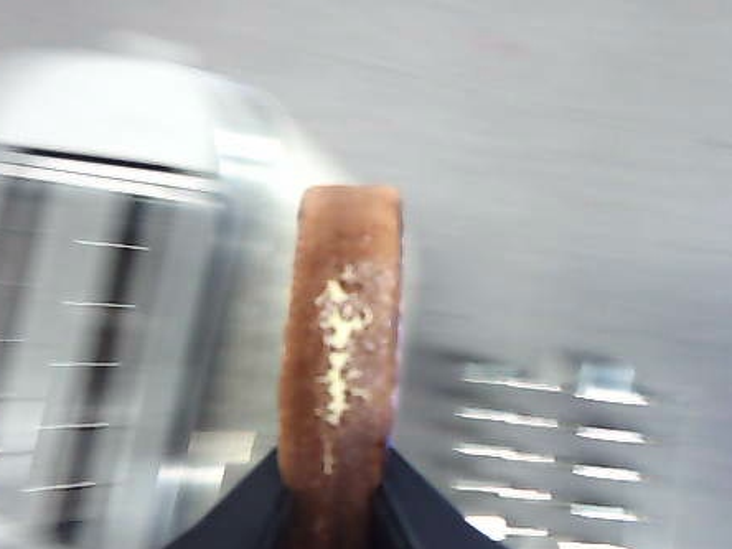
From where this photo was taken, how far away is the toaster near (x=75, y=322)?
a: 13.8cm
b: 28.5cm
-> b
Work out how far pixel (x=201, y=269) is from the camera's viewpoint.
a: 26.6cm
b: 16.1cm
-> a
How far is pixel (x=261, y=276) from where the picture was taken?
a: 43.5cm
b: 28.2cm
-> b
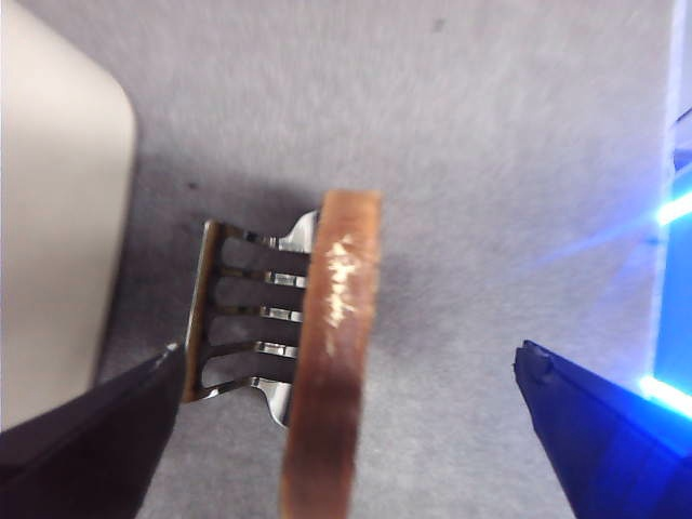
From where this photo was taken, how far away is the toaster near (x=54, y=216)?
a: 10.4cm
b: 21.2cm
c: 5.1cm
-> b
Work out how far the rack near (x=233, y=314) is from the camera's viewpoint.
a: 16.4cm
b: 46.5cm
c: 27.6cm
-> c
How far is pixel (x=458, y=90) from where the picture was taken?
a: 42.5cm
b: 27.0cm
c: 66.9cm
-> b
